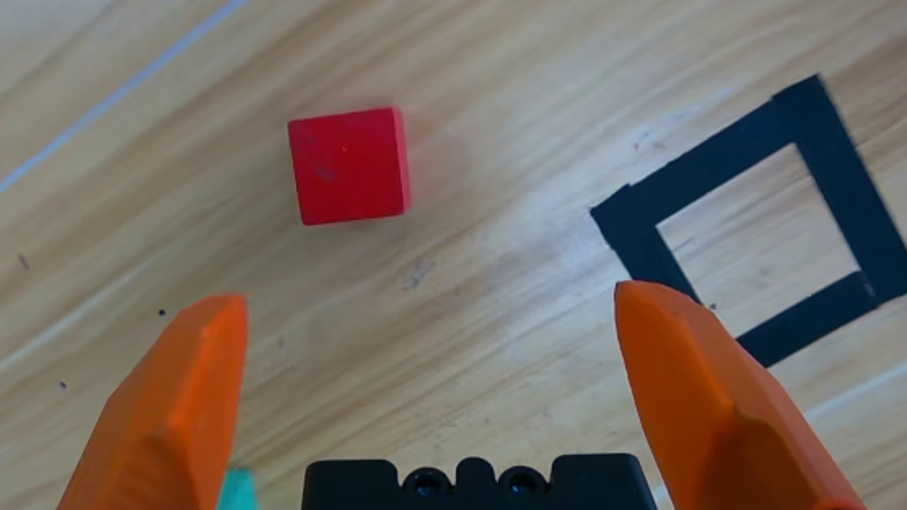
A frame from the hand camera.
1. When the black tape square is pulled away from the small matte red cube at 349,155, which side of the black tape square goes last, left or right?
left
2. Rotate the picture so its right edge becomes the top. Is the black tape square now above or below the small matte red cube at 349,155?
above
